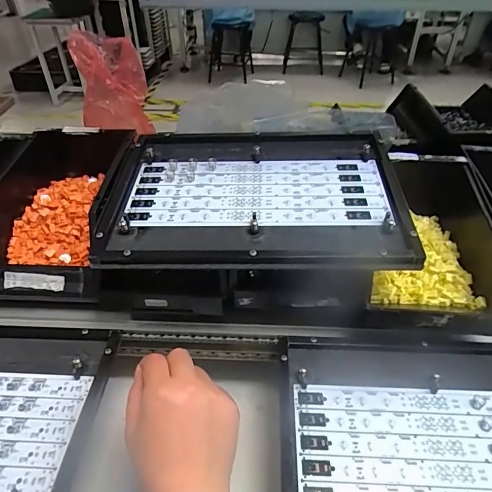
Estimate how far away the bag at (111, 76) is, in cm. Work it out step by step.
Edge pixels: (72, 31), (154, 133)
Actual span ≈ 22.1 cm
Apparent span = sqrt((154 - 72)^2 + (133 - 31)^2) = 131 px
Focal length ≈ 390 px
Distance from the camera = focal length * actual span / apparent span = 390 * 22.1 / 131 = 65.8 cm
